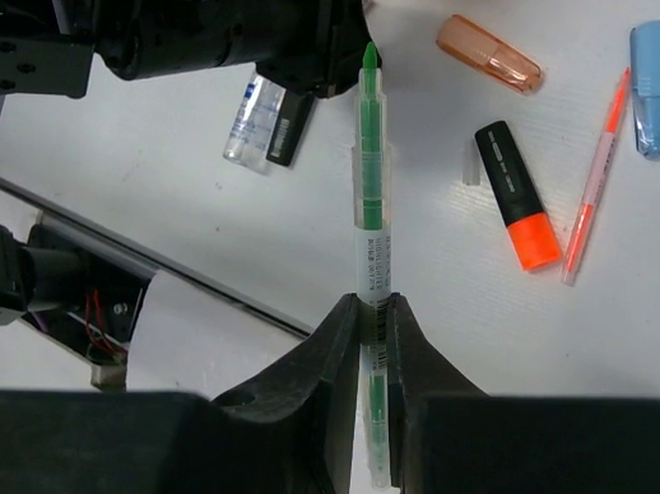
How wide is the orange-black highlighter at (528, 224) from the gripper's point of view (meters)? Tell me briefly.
The orange-black highlighter at (528, 224) is approximately 0.026 m in width.
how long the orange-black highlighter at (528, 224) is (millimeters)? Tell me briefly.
Taking its longest dimension, the orange-black highlighter at (528, 224) measures about 103 mm.
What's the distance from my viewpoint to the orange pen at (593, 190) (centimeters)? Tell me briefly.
The orange pen at (593, 190) is at a depth of 32.5 cm.
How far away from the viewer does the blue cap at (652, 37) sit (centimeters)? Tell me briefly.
The blue cap at (652, 37) has a depth from the camera of 30.8 cm.
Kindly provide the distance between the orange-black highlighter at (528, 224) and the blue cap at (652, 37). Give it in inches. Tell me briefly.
From the orange-black highlighter at (528, 224) to the blue cap at (652, 37) it is 5.5 in.
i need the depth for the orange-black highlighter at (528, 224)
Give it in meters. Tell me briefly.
The camera sees the orange-black highlighter at (528, 224) at a depth of 0.329 m.
